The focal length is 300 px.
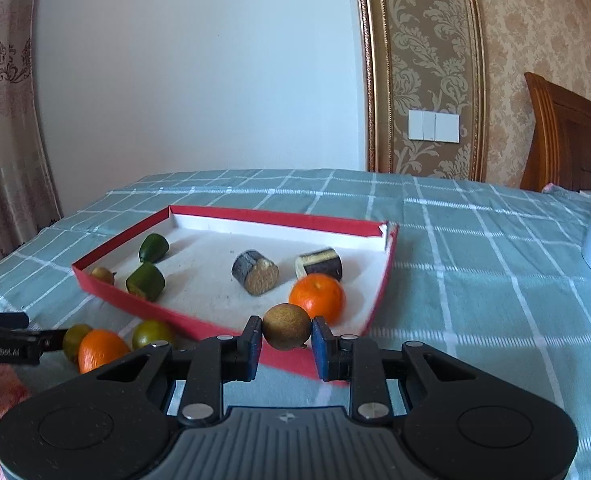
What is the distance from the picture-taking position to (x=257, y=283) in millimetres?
265

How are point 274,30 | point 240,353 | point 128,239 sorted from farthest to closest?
1. point 274,30
2. point 128,239
3. point 240,353

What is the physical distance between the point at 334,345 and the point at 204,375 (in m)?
0.048

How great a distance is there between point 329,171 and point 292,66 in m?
0.420

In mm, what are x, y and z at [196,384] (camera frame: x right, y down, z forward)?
(-24, 35, 64)

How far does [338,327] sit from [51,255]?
1.546 ft

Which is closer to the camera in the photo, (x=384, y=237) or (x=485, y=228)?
(x=384, y=237)

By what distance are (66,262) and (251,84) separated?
73.6 cm

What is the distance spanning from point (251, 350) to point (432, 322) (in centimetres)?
18.6

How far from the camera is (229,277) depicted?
30.2cm

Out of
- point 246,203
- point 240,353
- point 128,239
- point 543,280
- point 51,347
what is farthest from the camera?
point 246,203

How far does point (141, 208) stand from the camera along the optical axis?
534 millimetres

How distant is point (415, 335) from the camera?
8.41 inches

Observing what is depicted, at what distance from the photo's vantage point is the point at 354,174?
2.042 feet

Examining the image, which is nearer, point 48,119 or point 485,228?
point 485,228

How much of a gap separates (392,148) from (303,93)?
31.7 centimetres

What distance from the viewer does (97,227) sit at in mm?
460

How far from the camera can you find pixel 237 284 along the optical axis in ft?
0.952

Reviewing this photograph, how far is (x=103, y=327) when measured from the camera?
0.766 ft

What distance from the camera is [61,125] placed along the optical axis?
85.2cm

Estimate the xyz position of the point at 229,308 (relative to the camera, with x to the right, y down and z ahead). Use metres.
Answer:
(-0.059, 0.061, 0.257)

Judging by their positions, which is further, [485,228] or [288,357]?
[485,228]

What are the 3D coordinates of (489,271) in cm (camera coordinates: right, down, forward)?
(21.6, 3.3, 28.1)
